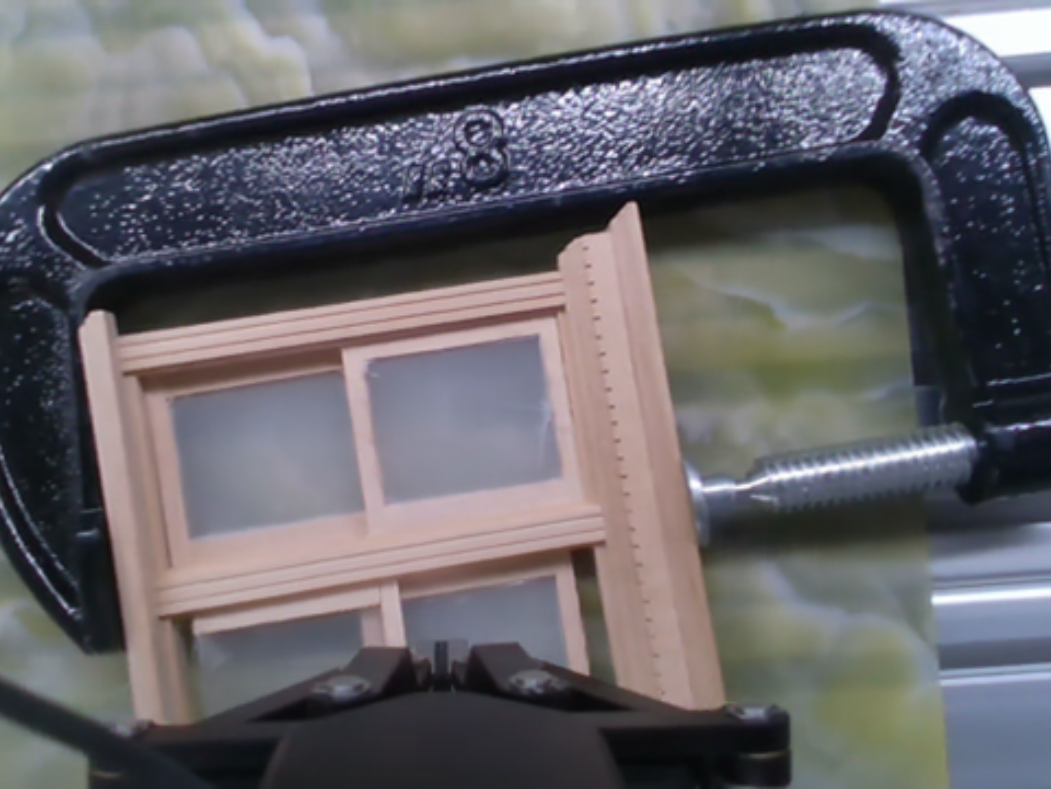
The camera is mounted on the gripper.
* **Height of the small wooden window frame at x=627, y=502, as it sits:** 3.3 centimetres.
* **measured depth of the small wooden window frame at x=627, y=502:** 25.2 centimetres.
